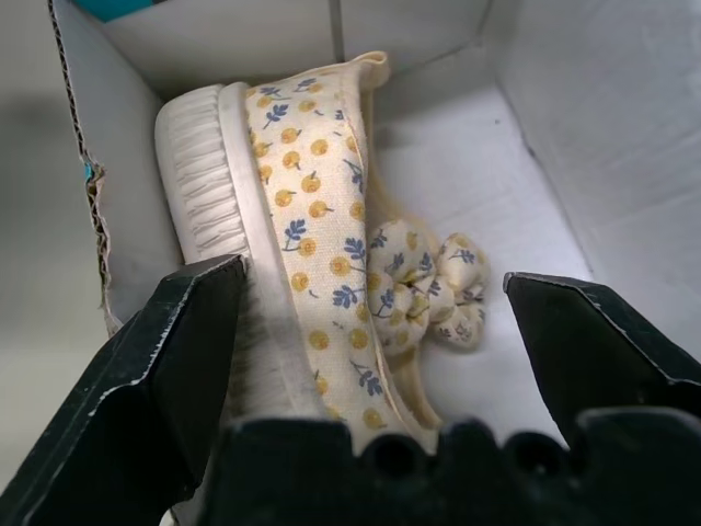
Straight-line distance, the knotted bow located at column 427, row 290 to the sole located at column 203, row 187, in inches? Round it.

3

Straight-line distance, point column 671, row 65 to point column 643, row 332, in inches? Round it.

3

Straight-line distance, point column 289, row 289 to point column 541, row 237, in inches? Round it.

4

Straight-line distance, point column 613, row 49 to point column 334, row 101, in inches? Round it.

3

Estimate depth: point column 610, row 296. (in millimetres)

76

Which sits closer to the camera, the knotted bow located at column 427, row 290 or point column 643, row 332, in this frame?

point column 643, row 332

